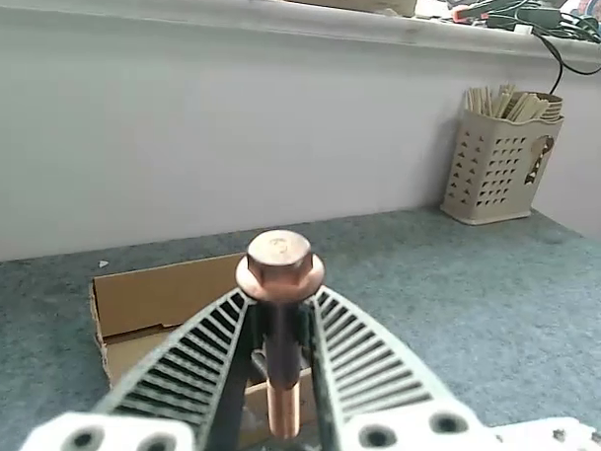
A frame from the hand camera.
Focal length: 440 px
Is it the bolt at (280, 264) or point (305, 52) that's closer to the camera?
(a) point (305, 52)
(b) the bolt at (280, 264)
b

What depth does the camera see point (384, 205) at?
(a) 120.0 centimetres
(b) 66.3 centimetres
b

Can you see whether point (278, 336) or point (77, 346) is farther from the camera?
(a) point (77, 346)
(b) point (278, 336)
a

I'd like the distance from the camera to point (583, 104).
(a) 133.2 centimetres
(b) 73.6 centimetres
b

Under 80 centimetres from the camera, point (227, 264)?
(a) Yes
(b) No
a

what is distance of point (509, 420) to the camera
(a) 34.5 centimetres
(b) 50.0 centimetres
a

